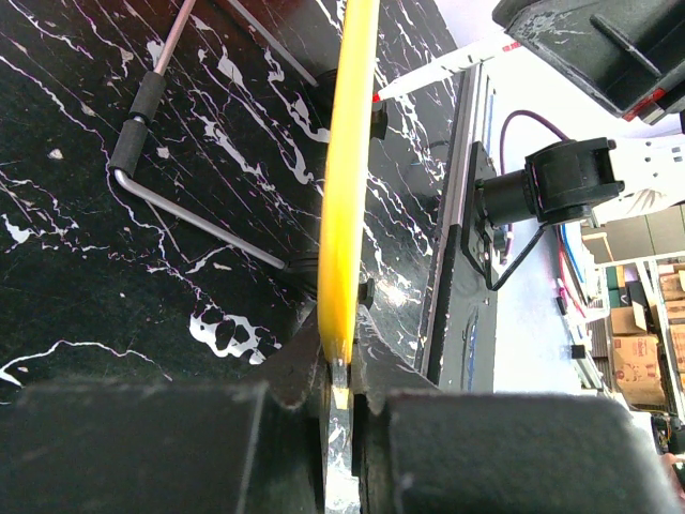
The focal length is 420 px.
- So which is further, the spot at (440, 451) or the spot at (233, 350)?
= spot at (233, 350)
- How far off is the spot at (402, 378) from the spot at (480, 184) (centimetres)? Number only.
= 48.6
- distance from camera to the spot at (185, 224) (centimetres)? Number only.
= 21.0
